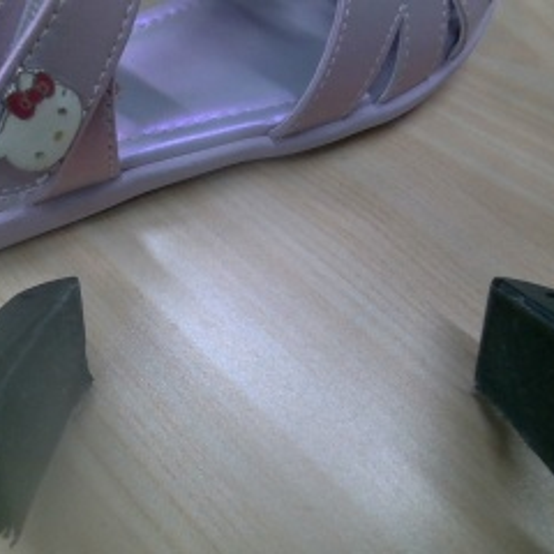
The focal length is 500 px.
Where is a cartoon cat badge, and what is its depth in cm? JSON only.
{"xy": [31, 139], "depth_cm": 7.9}
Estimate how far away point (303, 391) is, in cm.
10.1
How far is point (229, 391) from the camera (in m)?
0.101
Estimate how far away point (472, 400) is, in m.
0.099
